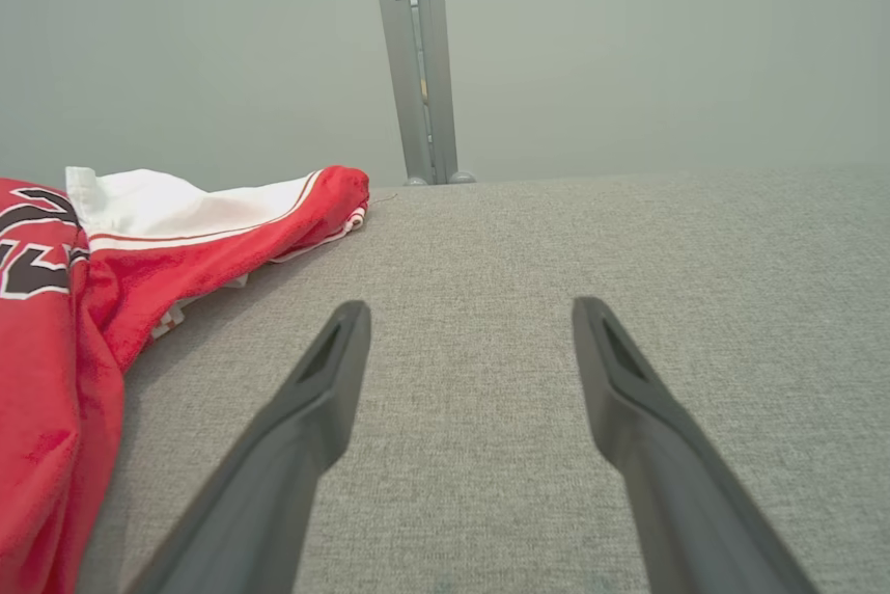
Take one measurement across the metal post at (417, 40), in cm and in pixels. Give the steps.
Real size: about 7.7 cm
Endpoints: (386, 45), (448, 36)
Size in the image = sqrt((448 - 386)^2 + (45 - 36)^2) = 63 px
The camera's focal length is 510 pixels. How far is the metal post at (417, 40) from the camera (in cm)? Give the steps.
Distance from the camera = focal length * real size / size in the image = 510 * 7.7 / 63 = 62.3 cm
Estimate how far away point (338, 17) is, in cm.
61.5
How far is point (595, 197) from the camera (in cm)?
37.0
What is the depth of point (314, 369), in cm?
8.9
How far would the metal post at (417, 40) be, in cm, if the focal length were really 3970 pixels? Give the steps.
Distance from the camera = focal length * real size / size in the image = 3970 * 7.7 / 63 = 485.2 cm
